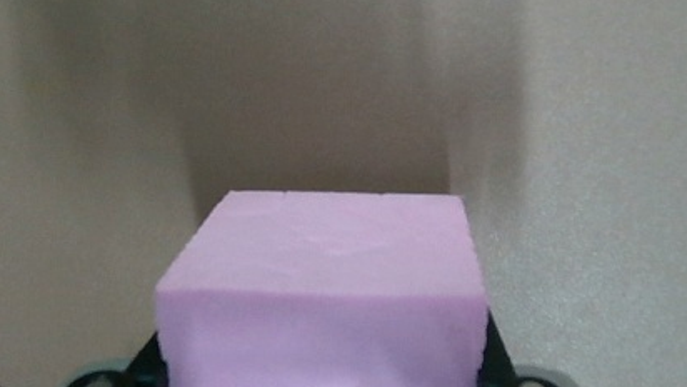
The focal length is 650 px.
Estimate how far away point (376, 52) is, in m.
0.184
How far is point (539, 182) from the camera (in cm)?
18.5
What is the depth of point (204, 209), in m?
0.194
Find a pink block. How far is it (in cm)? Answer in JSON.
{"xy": [324, 317], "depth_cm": 11.8}
